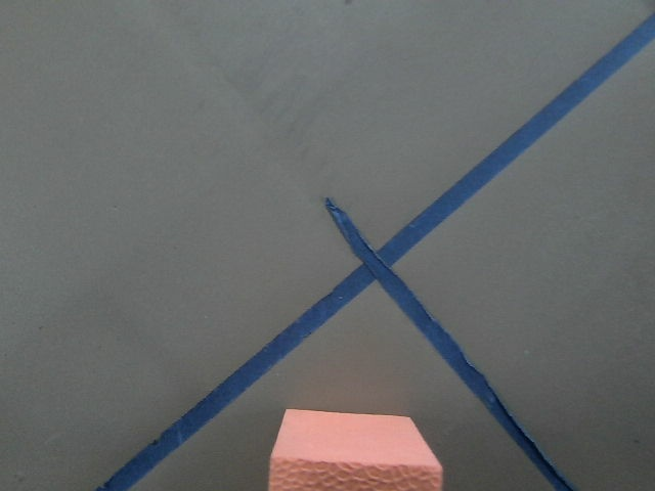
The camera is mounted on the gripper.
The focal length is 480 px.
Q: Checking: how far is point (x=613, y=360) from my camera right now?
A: 0.23 m
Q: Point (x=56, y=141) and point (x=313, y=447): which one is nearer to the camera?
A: point (x=313, y=447)
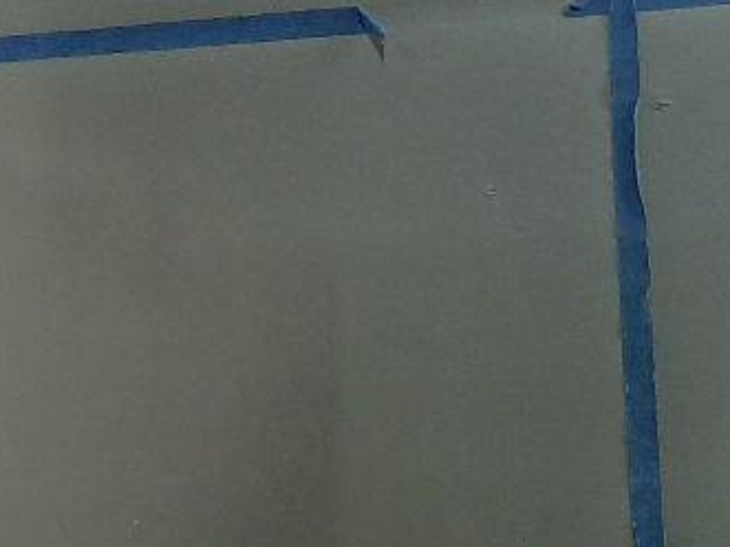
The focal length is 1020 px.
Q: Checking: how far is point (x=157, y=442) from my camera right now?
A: 0.36 m
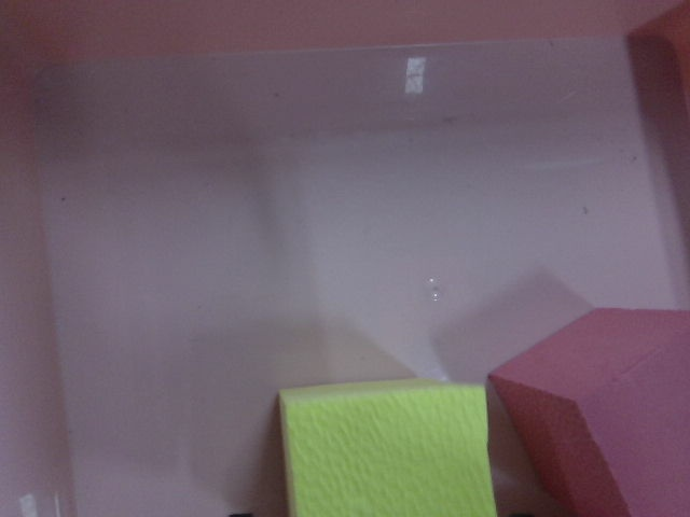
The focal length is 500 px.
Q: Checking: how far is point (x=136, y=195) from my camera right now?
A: 0.20 m
